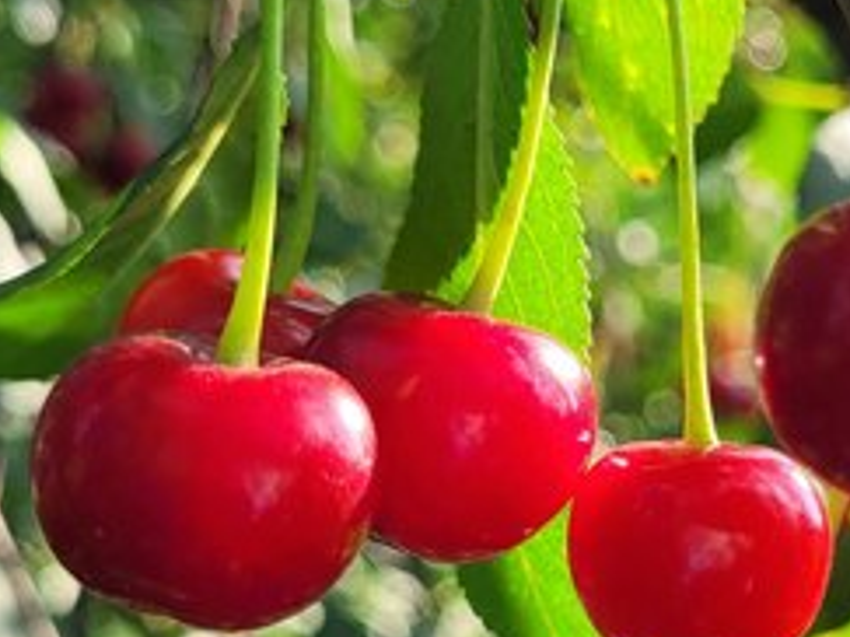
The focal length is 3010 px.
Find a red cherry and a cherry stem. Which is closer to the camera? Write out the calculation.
Red cherry: pixel (204, 481), depth ~ 16.6 cm
Cherry stem: pixel (676, 103), depth ~ 19.2 cm
Compare the depths: 16.6 < 19.2
Answer: red cherry
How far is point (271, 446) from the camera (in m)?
0.166
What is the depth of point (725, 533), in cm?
18.4
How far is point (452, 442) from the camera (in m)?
0.175
